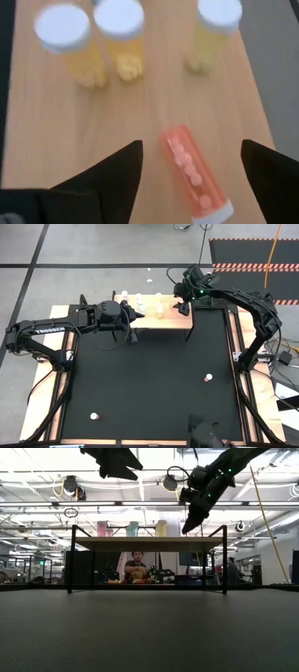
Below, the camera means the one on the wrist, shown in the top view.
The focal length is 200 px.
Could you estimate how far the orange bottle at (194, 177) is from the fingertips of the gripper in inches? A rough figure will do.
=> 2 inches, roughly.
